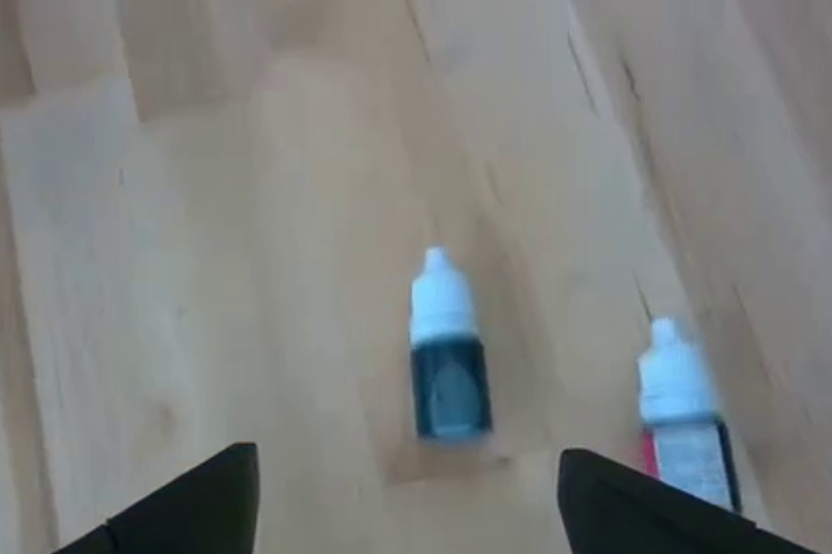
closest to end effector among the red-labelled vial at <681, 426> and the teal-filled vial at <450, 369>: teal-filled vial
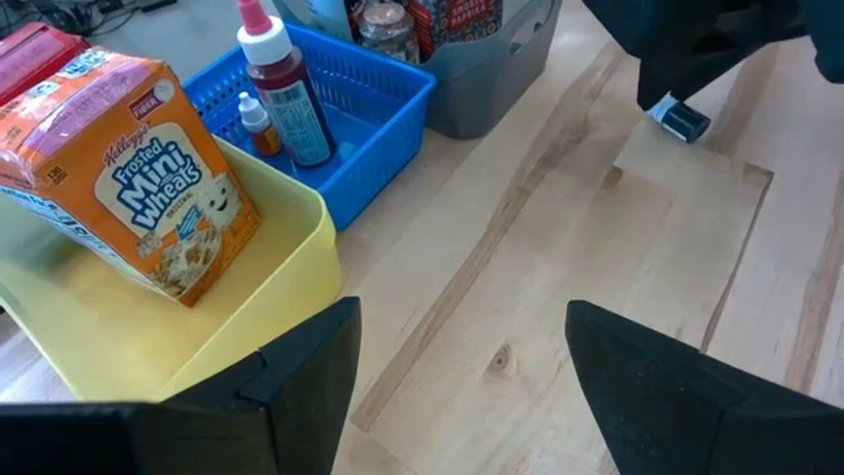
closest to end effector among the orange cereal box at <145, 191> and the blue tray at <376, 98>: orange cereal box
